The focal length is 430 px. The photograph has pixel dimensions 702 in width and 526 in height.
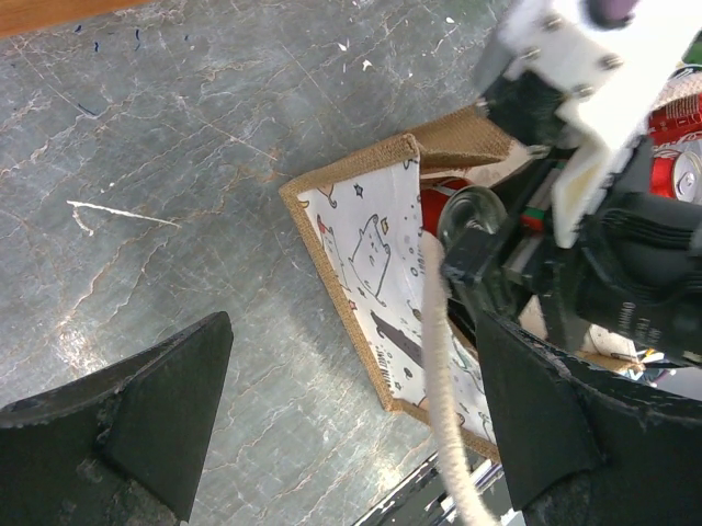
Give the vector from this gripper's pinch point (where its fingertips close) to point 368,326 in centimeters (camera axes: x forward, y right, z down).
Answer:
(18.4, 1.0, 3.0)

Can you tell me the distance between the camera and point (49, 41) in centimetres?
26.7

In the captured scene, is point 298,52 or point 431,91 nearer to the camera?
point 298,52

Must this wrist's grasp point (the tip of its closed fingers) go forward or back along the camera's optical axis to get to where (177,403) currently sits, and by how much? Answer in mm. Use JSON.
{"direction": "back", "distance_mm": 45}

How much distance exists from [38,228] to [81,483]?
0.257 m

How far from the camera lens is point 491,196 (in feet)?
0.789

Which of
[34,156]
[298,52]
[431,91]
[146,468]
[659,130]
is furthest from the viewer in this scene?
[659,130]

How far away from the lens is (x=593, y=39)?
10.3cm

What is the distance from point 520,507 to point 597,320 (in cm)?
8.9

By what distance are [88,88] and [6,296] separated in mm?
141

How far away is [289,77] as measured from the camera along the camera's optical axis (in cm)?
33.9

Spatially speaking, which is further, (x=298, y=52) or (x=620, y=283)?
(x=298, y=52)

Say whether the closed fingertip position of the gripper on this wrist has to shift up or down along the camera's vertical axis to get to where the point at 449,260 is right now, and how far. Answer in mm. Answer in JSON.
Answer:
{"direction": "up", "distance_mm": 20}

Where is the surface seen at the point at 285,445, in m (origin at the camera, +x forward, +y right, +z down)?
(0.340, -0.057, 0.146)

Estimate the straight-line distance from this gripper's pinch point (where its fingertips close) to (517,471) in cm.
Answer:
6.9

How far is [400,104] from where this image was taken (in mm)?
387

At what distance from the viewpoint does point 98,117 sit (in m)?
0.279

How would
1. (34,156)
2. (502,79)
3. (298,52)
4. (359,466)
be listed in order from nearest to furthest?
(502,79) → (34,156) → (298,52) → (359,466)

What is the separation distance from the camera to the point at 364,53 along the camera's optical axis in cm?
37.0

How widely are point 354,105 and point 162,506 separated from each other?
332 millimetres

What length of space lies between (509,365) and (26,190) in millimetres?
296

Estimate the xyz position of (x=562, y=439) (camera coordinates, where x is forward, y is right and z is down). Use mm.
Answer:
(85, 41, 36)

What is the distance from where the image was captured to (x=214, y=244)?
31.4cm

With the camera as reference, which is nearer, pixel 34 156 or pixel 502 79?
pixel 502 79

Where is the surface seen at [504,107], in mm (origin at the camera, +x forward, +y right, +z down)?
(119, 41, -43)

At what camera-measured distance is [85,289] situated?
0.908 ft
